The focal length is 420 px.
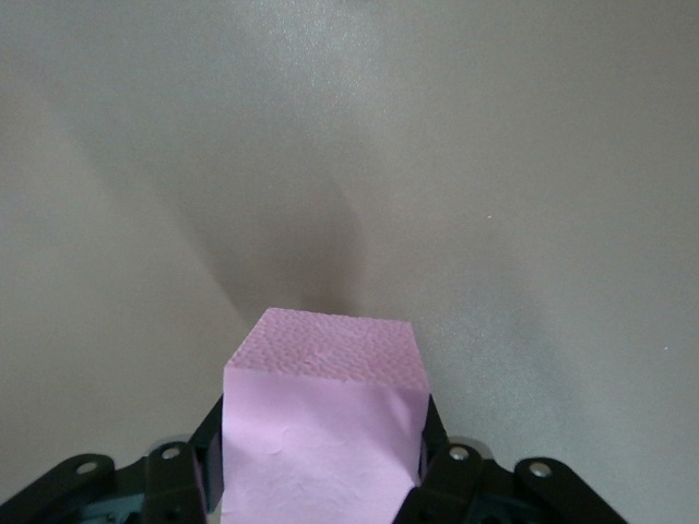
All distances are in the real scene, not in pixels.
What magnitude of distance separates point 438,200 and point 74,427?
10.42 inches

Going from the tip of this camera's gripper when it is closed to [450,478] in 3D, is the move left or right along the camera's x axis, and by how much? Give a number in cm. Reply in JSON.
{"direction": "right", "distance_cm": 3.4}

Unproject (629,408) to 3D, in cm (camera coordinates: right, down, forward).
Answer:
(16.4, 8.4, 24.8)

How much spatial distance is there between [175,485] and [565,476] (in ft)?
0.300

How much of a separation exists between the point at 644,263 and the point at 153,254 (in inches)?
10.66

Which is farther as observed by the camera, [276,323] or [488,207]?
[488,207]

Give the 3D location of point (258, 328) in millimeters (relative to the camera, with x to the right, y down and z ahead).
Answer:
(-35, 23, 156)

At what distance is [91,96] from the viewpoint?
0.218m

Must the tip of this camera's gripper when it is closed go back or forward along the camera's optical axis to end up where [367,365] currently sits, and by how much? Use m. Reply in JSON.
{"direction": "back", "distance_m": 0.028}

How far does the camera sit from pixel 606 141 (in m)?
0.213

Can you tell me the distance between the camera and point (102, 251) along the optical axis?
0.238m

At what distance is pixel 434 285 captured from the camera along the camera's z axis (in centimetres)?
23.5

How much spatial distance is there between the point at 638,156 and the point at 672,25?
60mm

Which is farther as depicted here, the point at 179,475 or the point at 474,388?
the point at 474,388

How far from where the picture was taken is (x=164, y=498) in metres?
0.088

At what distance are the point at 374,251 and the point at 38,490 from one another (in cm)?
17.0

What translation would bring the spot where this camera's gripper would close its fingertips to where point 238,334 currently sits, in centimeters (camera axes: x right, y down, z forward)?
(-5.6, -2.3, 8.2)

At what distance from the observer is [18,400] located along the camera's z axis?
26.4 centimetres

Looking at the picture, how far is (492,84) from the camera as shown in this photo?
0.209 m

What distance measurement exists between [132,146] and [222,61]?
0.216ft

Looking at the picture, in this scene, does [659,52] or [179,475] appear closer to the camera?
[179,475]

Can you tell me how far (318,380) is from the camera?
4.86 inches

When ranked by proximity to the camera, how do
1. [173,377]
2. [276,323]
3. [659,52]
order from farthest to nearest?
[173,377], [659,52], [276,323]

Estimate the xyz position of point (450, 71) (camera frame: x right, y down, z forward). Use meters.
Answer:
(0.048, -0.097, 0.209)

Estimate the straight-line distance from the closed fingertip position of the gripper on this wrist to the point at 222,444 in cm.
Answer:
4.2

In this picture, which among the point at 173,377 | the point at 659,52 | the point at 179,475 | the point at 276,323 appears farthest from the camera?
the point at 173,377

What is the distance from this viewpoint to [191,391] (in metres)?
0.257
